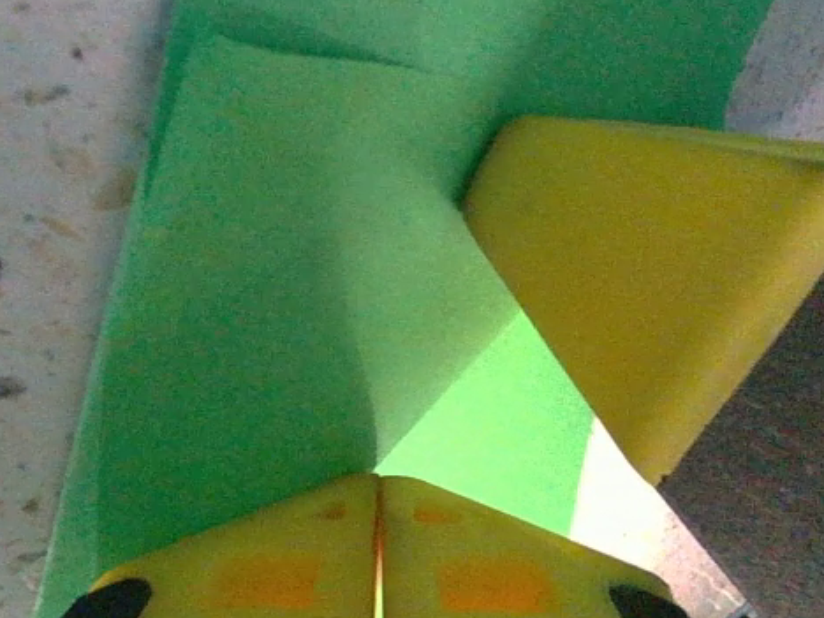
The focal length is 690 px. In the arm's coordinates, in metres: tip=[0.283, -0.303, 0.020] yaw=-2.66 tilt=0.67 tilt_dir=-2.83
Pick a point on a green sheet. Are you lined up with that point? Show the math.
Green sheet: at (309, 300)
Going straight down, the gripper lands at: (342, 471)
Error right in the image: about -0.003 m
Error up in the image: about 0.032 m
Image right, in the arm's axes = (cos(yaw), sin(yaw)) = (cos(-2.66), sin(-2.66)) = (-0.886, -0.463)
Image up, in the arm's axes = (-sin(yaw), cos(yaw)) = (0.463, -0.886)
Move = error right * image right + error up * image up = -0.003 * (-0.886, -0.463) + 0.032 * (0.463, -0.886) = (0.017, -0.027) m
Target = tip + move = (0.283, -0.303) + (0.017, -0.027) = (0.300, -0.330) m
Length of the move = sqrt(0.017^2 + (-0.027)^2) = 0.032 m
Lined up (within 0.02 m)? 0.032 >= 0.02, so no
